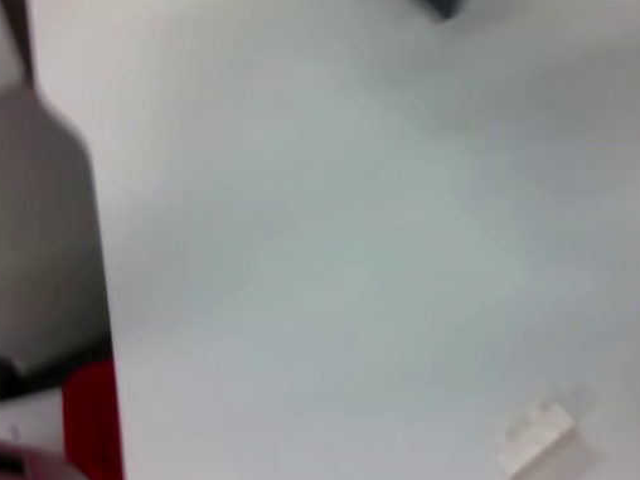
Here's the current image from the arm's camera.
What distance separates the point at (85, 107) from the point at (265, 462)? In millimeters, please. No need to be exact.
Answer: About 218 mm.
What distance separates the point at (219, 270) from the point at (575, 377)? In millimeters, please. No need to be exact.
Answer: About 164 mm.
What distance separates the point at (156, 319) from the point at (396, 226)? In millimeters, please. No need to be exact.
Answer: About 118 mm.
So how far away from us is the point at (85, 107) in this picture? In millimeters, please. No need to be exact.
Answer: About 419 mm.
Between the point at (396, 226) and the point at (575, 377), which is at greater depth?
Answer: The point at (396, 226).
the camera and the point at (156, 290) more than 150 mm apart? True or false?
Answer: True.
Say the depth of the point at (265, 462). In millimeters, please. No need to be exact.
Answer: About 317 mm.
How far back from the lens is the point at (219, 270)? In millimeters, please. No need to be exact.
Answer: About 358 mm.
